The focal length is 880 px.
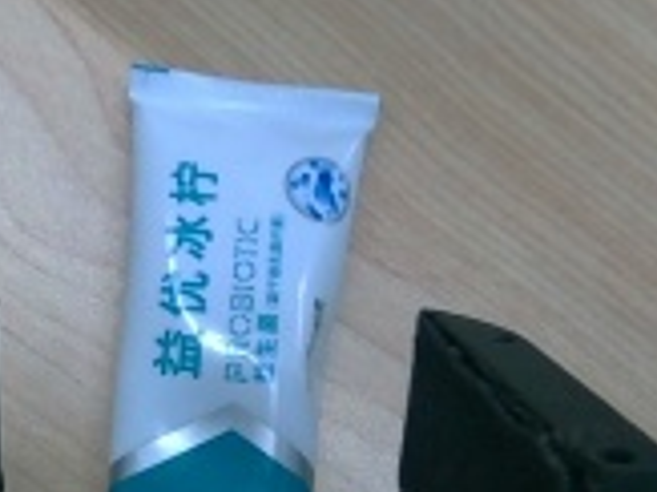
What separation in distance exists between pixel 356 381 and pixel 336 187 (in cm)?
3.6

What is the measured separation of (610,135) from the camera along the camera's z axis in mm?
188

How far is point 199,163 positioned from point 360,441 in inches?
2.29

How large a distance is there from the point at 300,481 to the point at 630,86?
105mm

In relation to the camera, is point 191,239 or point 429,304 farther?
point 429,304

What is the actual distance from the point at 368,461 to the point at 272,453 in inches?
1.14

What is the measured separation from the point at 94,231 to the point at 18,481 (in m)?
0.05

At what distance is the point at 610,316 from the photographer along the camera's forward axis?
0.588ft

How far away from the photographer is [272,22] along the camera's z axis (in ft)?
0.58

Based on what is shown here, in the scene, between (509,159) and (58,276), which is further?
(509,159)

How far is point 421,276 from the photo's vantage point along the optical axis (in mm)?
173

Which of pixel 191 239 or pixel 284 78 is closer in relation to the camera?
pixel 191 239

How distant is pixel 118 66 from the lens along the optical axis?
0.554 feet

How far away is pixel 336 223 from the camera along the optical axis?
0.16 meters

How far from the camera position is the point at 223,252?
0.15m

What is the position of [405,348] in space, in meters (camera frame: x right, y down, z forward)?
(0.013, 0.019, 0.169)

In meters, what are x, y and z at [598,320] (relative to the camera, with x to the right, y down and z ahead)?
(0.049, 0.014, 0.179)

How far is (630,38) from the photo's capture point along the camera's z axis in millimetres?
194

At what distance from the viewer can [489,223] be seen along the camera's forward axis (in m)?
0.18

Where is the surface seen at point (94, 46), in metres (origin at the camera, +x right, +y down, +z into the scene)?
(-0.045, -0.039, 0.169)

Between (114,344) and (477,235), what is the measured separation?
7.2cm
